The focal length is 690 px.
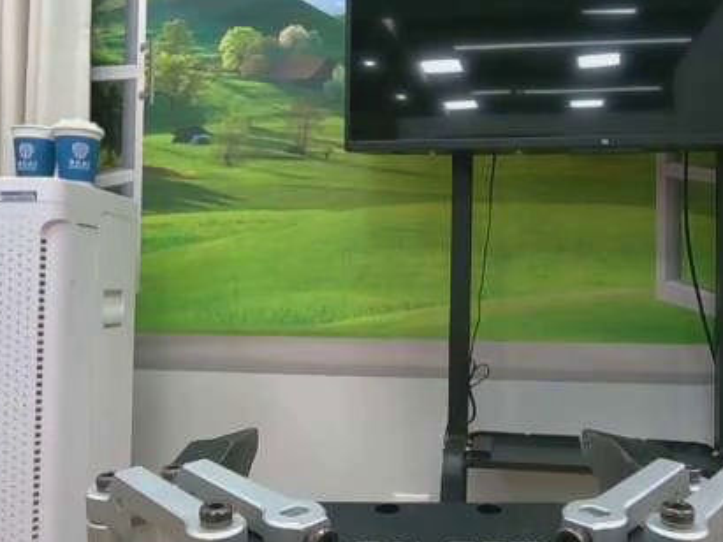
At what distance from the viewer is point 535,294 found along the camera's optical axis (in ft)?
4.845

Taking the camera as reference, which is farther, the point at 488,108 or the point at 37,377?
the point at 488,108

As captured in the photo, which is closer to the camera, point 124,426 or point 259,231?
point 124,426

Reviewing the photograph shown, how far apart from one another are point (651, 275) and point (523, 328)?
29.2 cm

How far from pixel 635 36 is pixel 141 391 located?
4.234 ft

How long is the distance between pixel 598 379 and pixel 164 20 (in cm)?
128.6

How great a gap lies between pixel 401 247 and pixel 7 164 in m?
0.888

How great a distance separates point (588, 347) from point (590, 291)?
12.1 cm

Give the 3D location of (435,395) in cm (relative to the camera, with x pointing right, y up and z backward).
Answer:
(16.3, -27.4, -150.7)

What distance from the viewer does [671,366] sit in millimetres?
1423

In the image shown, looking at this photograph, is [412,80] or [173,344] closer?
[412,80]

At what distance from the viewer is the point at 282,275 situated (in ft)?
5.166

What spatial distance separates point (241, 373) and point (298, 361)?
13.6 centimetres

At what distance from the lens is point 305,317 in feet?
5.126

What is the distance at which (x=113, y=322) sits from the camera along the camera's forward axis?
1328 mm

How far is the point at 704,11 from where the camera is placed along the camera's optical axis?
3.917 ft

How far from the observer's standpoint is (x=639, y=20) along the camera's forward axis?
1215 millimetres

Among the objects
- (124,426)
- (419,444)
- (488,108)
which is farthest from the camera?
(419,444)

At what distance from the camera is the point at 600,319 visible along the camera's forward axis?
1.451 metres

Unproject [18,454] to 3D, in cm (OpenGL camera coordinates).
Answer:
(-56.5, -30.4, -114.5)

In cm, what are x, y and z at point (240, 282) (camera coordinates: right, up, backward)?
(-27.7, -2.7, -159.1)

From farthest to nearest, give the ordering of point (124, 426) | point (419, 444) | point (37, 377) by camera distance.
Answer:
point (419, 444) → point (124, 426) → point (37, 377)

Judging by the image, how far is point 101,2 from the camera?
1.674 meters
